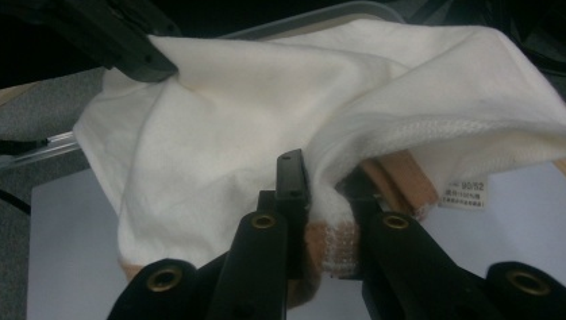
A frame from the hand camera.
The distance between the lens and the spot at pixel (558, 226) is 26.2 cm.
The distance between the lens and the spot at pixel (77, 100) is 130.6 cm.
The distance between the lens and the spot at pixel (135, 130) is 11.0 cm.
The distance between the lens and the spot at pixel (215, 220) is 8.6 cm.
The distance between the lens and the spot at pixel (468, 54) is 10.1 cm.
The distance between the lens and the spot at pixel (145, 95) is 11.6 cm.
